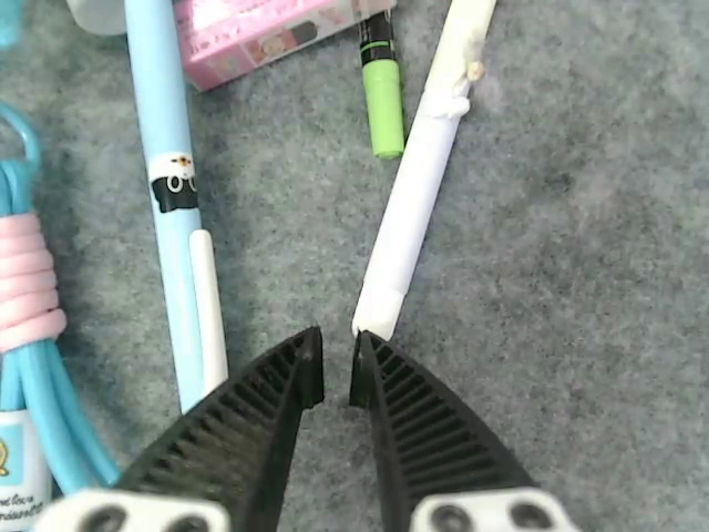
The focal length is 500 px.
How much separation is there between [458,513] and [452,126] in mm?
97

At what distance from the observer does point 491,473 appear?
3.30 inches

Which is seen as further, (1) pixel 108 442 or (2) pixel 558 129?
(2) pixel 558 129

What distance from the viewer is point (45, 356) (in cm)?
11.5

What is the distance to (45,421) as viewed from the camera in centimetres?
11.0

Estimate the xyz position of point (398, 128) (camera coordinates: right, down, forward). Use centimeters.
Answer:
(0.9, -3.8, 13.8)

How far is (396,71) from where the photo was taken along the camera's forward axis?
5.45 inches

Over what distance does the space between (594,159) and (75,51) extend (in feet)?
0.49

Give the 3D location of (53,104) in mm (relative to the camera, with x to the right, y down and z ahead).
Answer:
(-83, -43, 133)

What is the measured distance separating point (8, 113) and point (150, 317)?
62 mm

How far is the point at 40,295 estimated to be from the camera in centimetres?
11.7

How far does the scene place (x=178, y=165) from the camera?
0.388ft

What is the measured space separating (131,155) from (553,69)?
0.406 ft

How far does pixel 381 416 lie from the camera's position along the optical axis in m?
0.10

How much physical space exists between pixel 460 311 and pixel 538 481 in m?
0.05

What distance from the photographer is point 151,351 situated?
0.431 ft

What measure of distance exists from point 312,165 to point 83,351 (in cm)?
7.8

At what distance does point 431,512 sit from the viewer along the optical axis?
72 millimetres

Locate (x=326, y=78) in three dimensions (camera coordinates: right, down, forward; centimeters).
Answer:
(-1.1, -5.4, 14.2)
